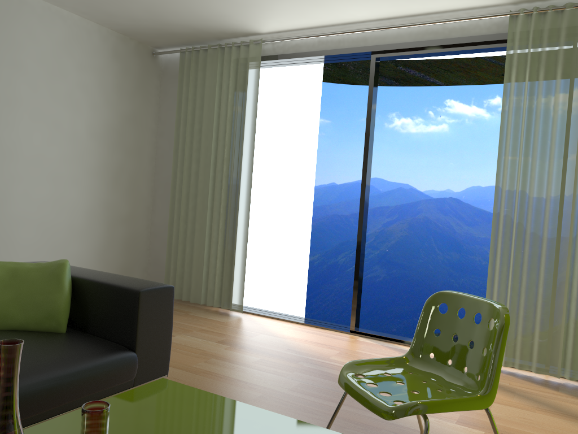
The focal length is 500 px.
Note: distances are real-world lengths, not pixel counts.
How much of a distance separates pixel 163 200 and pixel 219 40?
1.77 meters

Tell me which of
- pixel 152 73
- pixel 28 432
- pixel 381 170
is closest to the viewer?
pixel 28 432

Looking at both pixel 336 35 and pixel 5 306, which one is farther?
pixel 336 35

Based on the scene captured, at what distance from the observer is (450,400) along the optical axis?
1.71 meters

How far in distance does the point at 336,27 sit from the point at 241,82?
103cm

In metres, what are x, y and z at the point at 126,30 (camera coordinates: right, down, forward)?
(-1.57, -1.80, 4.84)

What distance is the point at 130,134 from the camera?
5151mm

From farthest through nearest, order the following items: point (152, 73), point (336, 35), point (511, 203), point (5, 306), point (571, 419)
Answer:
point (152, 73)
point (336, 35)
point (511, 203)
point (571, 419)
point (5, 306)

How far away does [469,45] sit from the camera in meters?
3.92

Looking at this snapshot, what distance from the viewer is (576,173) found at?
11.1 ft

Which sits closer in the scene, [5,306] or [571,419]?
[5,306]

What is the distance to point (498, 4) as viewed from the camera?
3639 millimetres

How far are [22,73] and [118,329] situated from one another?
9.07ft

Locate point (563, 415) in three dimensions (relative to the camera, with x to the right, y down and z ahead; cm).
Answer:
(156, 112, 284)

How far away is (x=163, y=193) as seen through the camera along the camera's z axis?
541 cm

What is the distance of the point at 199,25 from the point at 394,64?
666 cm

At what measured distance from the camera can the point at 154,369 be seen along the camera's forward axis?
2492 mm

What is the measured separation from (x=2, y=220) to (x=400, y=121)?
26.3 ft

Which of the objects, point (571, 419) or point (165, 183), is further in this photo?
point (165, 183)

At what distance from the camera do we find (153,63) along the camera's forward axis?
5.35 metres

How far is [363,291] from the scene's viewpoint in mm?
10483

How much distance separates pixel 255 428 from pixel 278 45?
3876 mm

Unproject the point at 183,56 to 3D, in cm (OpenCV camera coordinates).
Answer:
(-109, -165, 517)
